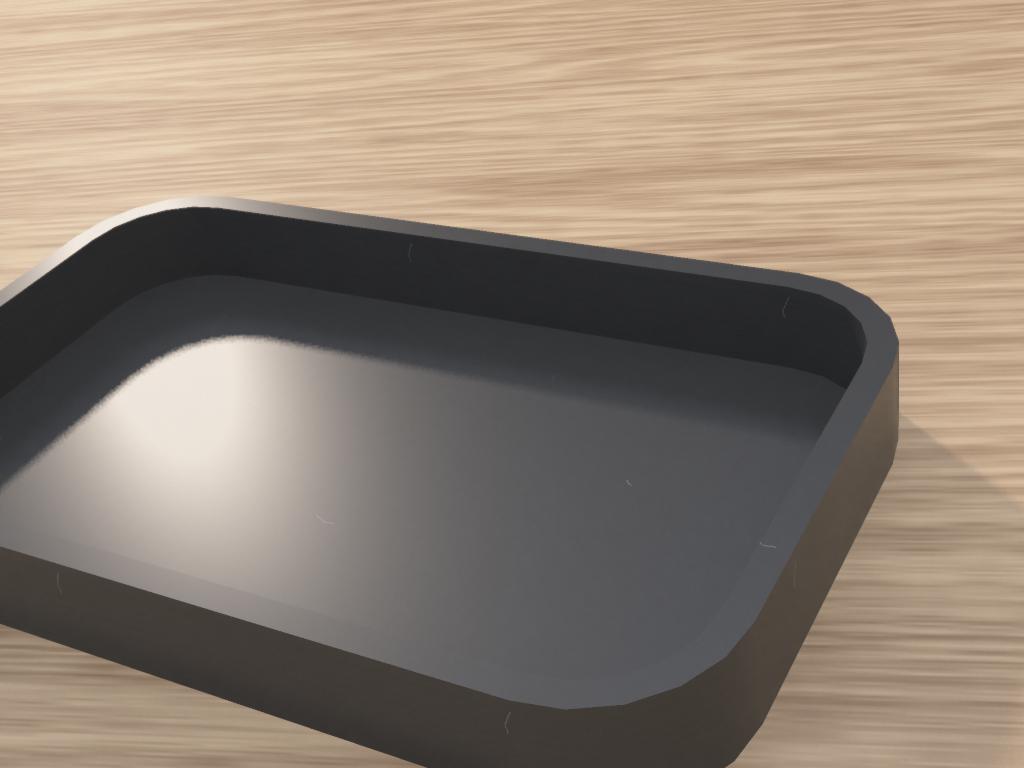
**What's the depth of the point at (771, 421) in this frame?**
13.1 in from the camera.

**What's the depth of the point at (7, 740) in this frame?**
11.3 in from the camera.

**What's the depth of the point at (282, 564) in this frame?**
12.4 in from the camera.

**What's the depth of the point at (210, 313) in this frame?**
16.2 in from the camera.

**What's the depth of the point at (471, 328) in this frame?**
15.1 in from the camera.

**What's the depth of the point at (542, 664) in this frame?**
11.0 in from the camera.

